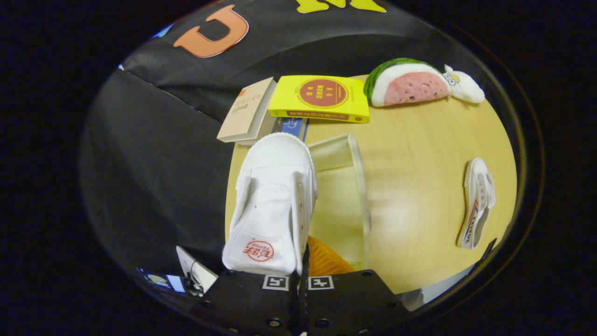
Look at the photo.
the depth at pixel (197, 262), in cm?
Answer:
44.3 cm.
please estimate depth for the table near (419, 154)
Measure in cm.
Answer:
27.1 cm.
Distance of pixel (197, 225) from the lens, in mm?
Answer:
689 mm.
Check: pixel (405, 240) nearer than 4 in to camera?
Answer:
No.
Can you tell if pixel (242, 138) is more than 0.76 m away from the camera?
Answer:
No.
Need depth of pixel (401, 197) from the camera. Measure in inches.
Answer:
10.5 in.
